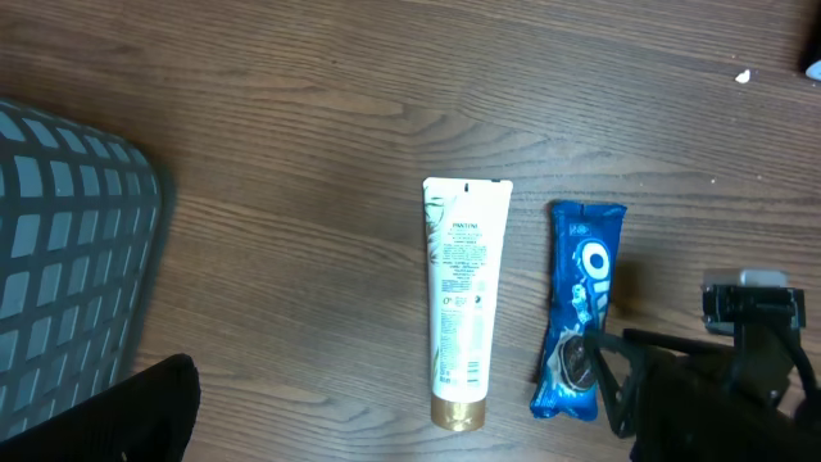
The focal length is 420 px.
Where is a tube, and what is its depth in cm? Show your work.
Location: (466, 294)
Opposite edges: (457, 431), (467, 179)
Span in pixels = √((467 - 457)² + (431 - 179)²) = 252 px
Real span ≈ 21.8 cm
Distance from the camera = focal length · real span / span in pixels = 420 · 21.8 / 252 = 36.3 cm
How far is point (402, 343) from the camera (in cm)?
39.5
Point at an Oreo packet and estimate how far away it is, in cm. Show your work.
Location: (584, 307)
Opposite edges: (567, 413), (588, 205)
Span in pixels = √((588 - 567)² + (413 - 205)²) = 209 px
Real span ≈ 17.9 cm
Distance from the camera = focal length · real span / span in pixels = 420 · 17.9 / 209 = 36.0 cm
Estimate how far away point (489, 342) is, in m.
0.361
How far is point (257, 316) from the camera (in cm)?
40.4
